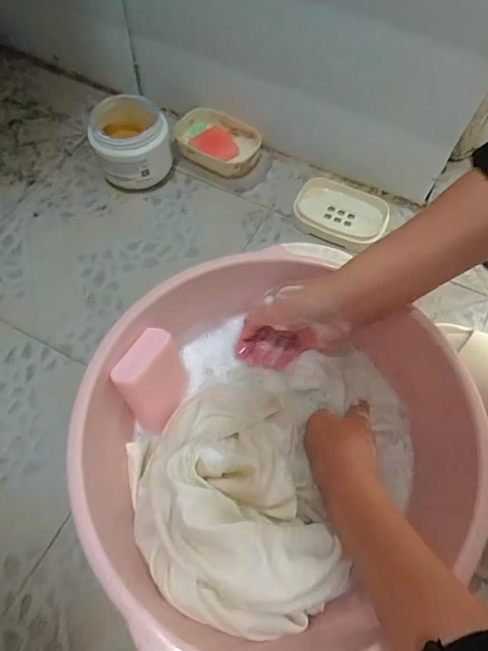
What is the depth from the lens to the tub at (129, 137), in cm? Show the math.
Edges: (130, 95), (130, 191)
Physical span across the view ≈ 12.7 cm
Span in the image = 191 - 95 = 96 px
Focal length ≈ 430 px
Depth = focal length × physical span / span in the image = 430 × 12.7 / 96 = 56.9 cm
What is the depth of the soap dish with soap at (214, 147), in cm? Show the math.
Edges: (176, 122), (256, 163)
Physical span across the view ≈ 13.0 cm
Span in the image = √((256 - 176)² + (163 - 122)²) = 90 px
Depth = focal length × physical span / span in the image = 430 × 13.0 / 90 = 62.1 cm
